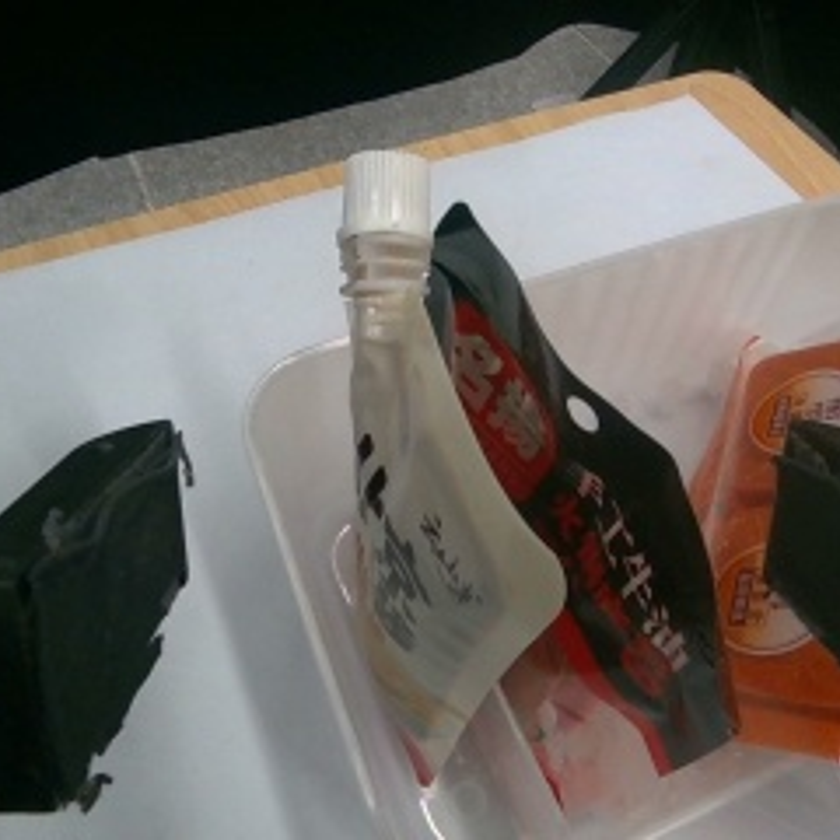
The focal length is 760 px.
need width of the white ribbed screw cap
A) 3.4 centimeters
B) 7.4 centimeters
C) 16.4 centimeters
D) 1.5 centimeters
Answer: D
I want to know how far the white ribbed screw cap is from the camera.
A) 13.7 centimeters
B) 6.9 centimeters
Answer: A
